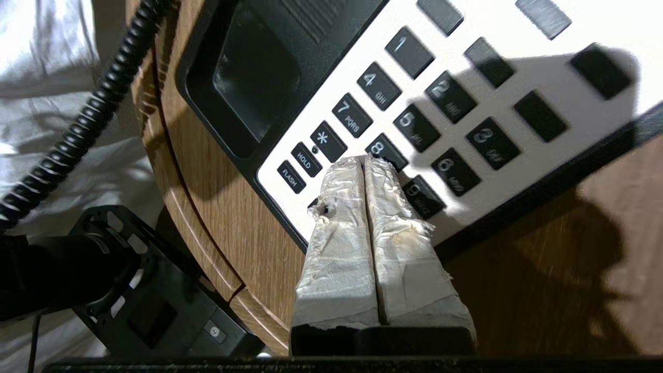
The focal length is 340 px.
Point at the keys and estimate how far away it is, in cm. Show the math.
Position in the image: (414, 124)
Edge pixels: (402, 113), (430, 144)
Apparent size = √((430 − 402)² + (144 − 113)²) = 42 px
True size ≈ 1.5 cm
Depth = focal length × true size ÷ apparent size = 340 × 1.5 ÷ 42 = 12.1 cm
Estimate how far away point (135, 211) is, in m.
0.543
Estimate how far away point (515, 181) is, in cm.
10.5
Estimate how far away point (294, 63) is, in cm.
13.7
